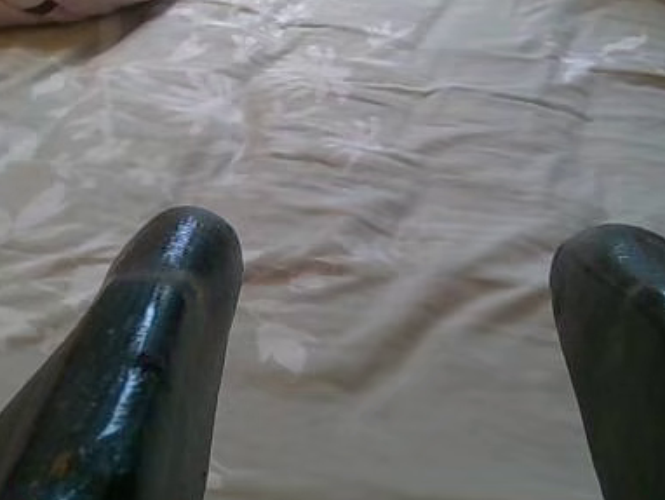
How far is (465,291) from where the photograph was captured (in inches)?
17.56

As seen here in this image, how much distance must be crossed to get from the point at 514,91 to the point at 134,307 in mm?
605

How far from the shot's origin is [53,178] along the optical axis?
1.601 feet

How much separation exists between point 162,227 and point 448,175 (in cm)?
45.3

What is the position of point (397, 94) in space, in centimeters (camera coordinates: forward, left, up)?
(60.6, -5.6, 13.6)

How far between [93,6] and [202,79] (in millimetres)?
130

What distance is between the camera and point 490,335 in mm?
423

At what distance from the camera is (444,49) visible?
0.67m

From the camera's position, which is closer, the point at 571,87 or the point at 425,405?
the point at 425,405

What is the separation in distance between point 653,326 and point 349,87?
55.5 centimetres

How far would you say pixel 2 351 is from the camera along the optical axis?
0.39m

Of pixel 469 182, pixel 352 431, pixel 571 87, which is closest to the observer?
pixel 352 431

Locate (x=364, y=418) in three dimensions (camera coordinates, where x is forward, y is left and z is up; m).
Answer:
(0.378, -0.017, -0.090)

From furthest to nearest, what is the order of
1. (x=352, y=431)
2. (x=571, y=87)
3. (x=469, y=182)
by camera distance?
(x=571, y=87)
(x=469, y=182)
(x=352, y=431)

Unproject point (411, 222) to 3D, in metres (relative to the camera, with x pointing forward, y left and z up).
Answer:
(0.490, -0.055, 0.020)

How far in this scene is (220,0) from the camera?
0.69 m

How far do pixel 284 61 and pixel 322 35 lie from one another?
0.07 m

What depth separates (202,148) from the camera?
0.53m

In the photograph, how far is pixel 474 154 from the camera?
55.6 centimetres

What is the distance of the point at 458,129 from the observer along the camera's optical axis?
577 mm

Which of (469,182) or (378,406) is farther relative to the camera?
(469,182)

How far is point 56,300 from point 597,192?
394mm
